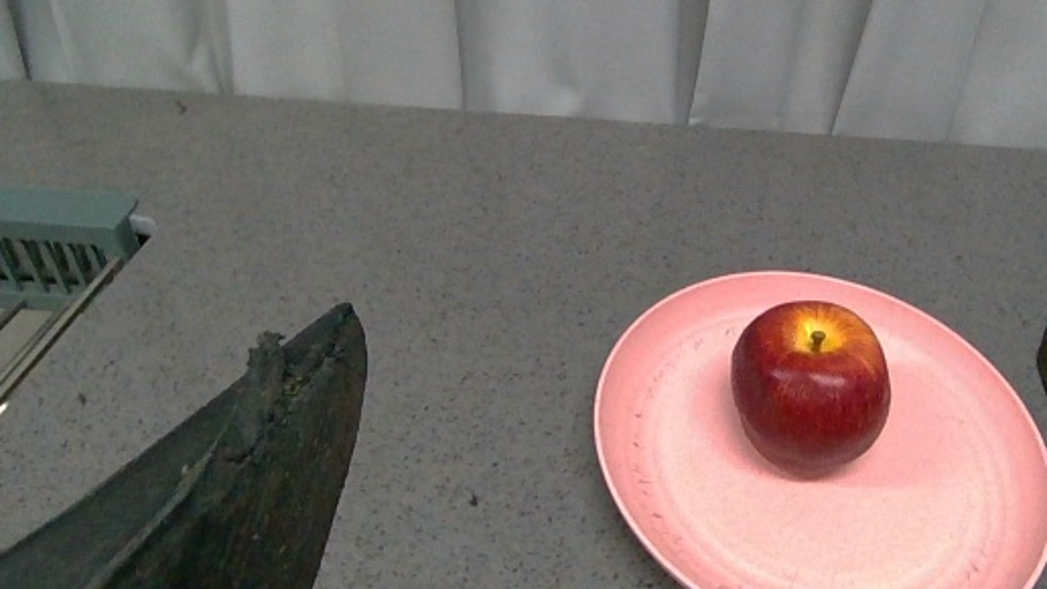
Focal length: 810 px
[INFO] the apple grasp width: 7 centimetres
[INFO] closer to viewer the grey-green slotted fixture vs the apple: the apple
